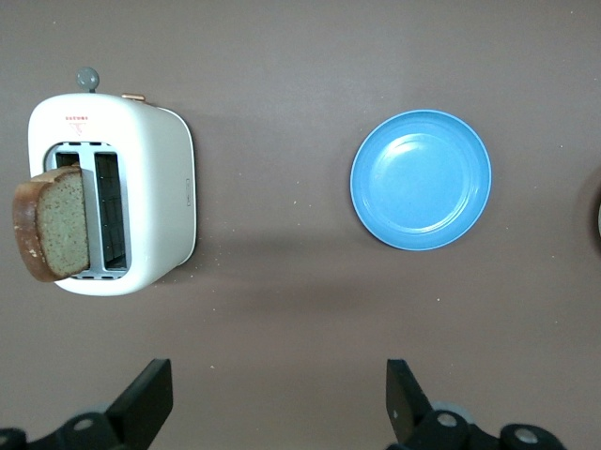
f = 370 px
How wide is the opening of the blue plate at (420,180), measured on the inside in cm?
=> roughly 19 cm
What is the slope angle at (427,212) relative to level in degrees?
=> roughly 1°
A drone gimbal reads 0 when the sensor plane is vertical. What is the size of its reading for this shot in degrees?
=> roughly 80°
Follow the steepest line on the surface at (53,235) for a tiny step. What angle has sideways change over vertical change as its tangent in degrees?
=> roughly 5°
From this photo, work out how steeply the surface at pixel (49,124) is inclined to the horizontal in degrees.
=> roughly 1°
